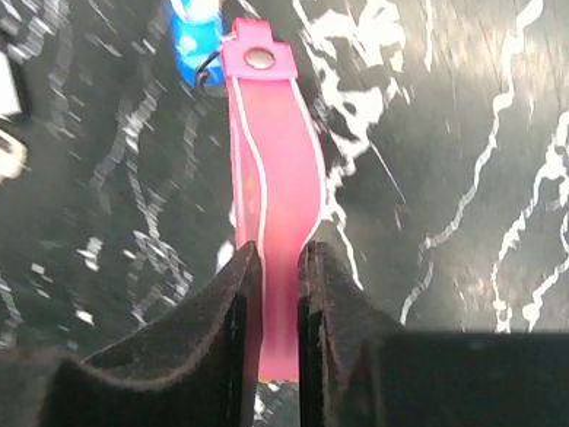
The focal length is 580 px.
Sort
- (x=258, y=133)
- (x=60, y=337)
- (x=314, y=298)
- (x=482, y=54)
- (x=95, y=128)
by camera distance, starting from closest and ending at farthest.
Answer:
(x=314, y=298) → (x=258, y=133) → (x=482, y=54) → (x=95, y=128) → (x=60, y=337)

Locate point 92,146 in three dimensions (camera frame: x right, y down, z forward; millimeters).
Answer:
(-93, -33, 281)

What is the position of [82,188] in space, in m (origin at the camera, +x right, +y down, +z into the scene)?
(-0.099, -0.012, 0.287)

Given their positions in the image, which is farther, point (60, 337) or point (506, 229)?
point (60, 337)

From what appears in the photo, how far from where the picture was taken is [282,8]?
252 millimetres

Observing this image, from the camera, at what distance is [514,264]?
0.259m

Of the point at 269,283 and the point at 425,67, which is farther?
the point at 425,67

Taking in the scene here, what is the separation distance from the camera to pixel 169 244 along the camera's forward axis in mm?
285

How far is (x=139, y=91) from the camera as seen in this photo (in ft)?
0.890

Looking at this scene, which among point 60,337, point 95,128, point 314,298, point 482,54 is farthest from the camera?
point 60,337

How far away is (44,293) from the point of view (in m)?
0.303

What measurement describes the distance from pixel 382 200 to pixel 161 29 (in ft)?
0.423

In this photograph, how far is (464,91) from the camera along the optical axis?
247mm

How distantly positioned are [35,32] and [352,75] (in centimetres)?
15.2

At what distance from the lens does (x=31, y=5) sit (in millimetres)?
271

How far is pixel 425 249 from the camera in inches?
10.43

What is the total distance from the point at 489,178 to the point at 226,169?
0.121 metres

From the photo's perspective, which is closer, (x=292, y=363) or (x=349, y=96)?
(x=292, y=363)

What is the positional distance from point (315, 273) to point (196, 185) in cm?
17.0

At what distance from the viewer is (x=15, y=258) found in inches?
11.86

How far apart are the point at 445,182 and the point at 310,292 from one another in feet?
0.546

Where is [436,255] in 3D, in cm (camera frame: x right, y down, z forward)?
(7.1, 1.9, 26.5)
